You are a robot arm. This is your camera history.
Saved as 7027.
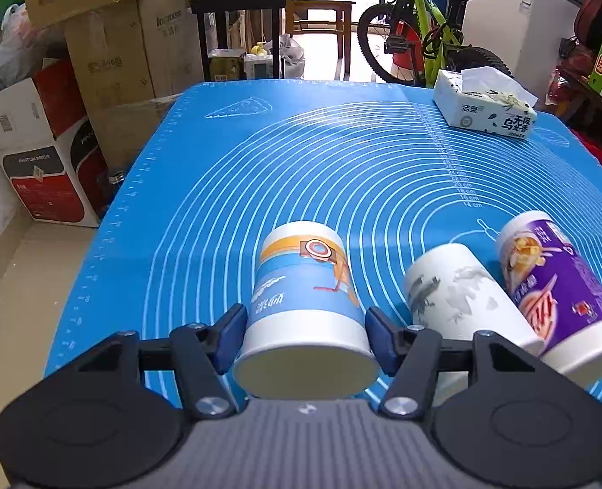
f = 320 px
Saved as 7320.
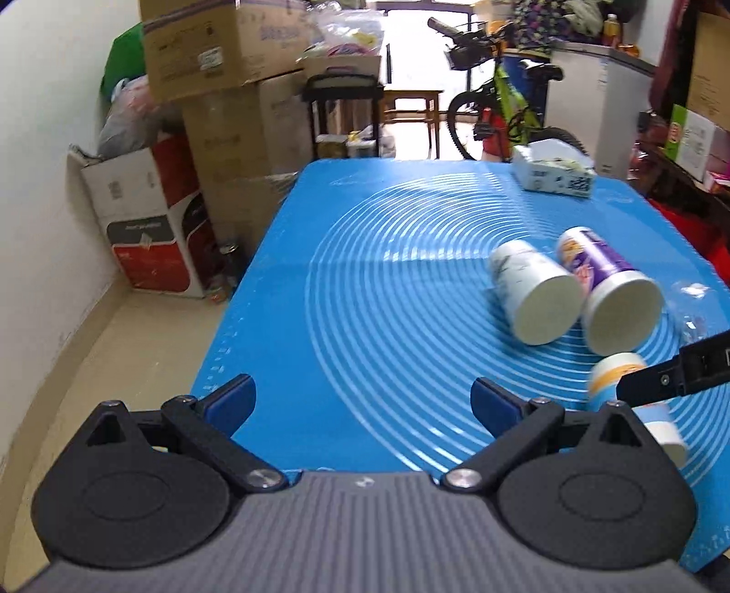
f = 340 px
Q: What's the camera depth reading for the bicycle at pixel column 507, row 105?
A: I'd say 43.5 inches.
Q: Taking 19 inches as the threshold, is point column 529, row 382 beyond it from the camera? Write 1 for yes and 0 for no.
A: 0
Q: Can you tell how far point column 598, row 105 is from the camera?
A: Looks like 39.8 inches.
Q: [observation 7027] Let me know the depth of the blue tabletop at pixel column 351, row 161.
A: 12.0 inches, roughly.
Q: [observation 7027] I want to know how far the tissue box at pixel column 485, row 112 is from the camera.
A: Roughly 13.1 inches from the viewpoint.
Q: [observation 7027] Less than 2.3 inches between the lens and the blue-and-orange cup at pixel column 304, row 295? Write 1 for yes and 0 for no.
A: 0
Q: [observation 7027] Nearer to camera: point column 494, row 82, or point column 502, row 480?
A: Closer: point column 502, row 480
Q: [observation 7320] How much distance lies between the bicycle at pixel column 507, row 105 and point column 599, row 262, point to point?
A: roughly 47.0 inches
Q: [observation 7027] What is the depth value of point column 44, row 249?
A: About 31.8 inches from the camera.
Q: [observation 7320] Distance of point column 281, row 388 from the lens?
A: I'd estimate 9.4 inches.
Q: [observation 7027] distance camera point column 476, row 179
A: About 11.5 inches.
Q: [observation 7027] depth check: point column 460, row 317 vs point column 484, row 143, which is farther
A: Point column 484, row 143 is more distant.
